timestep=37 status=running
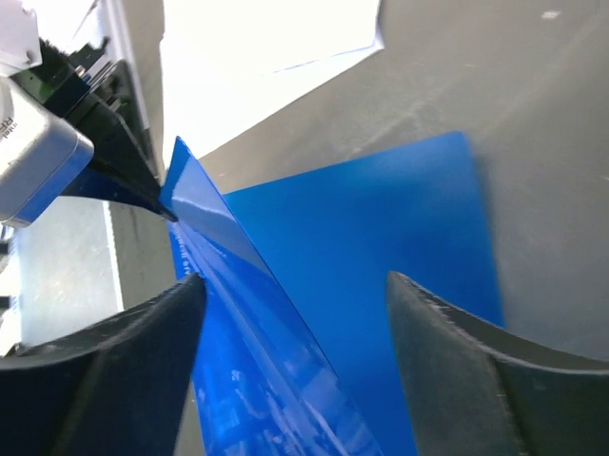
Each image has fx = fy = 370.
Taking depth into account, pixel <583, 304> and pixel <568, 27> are 7 inches apart.
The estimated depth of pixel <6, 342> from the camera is 28 inches.
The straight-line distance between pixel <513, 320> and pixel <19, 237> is 36 inches.
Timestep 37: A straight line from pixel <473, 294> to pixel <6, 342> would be 34 inches long.
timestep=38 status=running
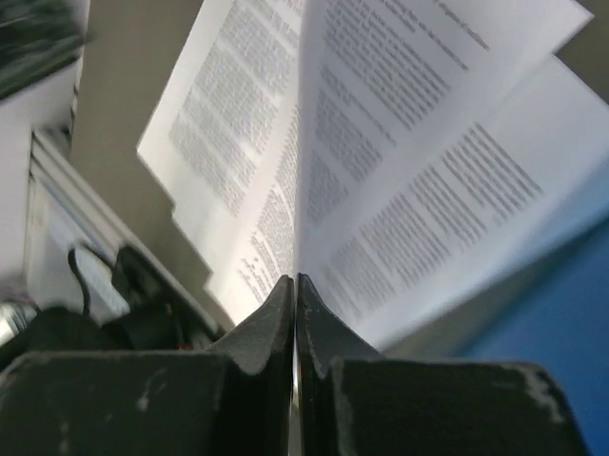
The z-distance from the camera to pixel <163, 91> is 13 inches.
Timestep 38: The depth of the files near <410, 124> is 9 inches.
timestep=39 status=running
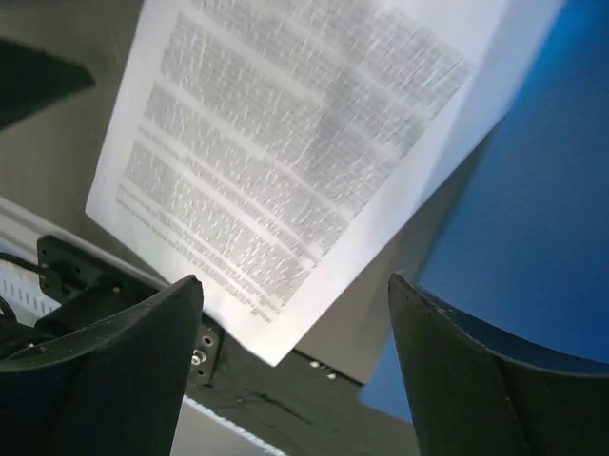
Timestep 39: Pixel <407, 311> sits 5 inches from the camera.
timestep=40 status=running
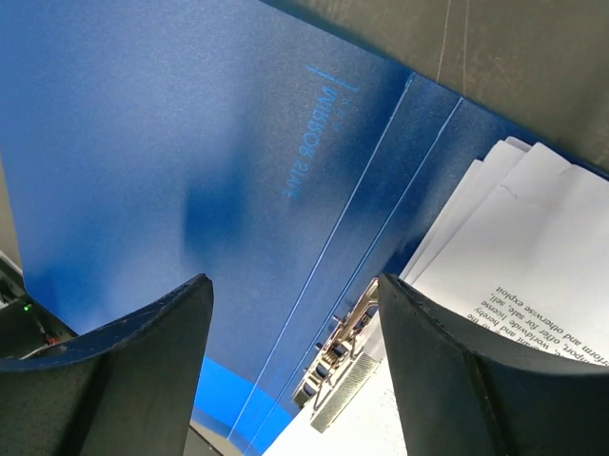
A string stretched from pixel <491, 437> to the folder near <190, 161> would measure 7 inches.
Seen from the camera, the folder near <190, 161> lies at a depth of 8 inches.
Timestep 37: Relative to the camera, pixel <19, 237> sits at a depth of 30 inches.
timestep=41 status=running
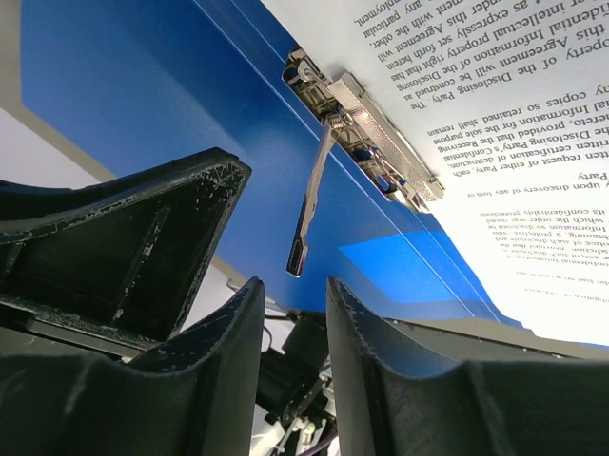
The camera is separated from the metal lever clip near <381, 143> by 6 inches.
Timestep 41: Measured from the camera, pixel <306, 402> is 19 inches away.
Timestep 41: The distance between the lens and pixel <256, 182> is 10 inches.
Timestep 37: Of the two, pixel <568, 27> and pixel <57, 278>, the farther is pixel <57, 278>.
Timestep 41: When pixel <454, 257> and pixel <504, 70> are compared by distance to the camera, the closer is pixel <504, 70>.
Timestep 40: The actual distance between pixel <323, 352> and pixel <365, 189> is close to 4 inches.
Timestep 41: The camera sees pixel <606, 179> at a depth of 5 inches.
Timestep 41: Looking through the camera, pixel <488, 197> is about 6 inches away.
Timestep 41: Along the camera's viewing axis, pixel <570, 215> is 5 inches out.
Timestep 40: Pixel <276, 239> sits 8 inches from the camera.
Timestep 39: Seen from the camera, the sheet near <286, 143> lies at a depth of 9 inches.
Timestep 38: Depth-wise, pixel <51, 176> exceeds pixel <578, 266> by 10 inches.
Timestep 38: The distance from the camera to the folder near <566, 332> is 8 inches.
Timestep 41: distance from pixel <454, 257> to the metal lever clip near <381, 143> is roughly 4 inches
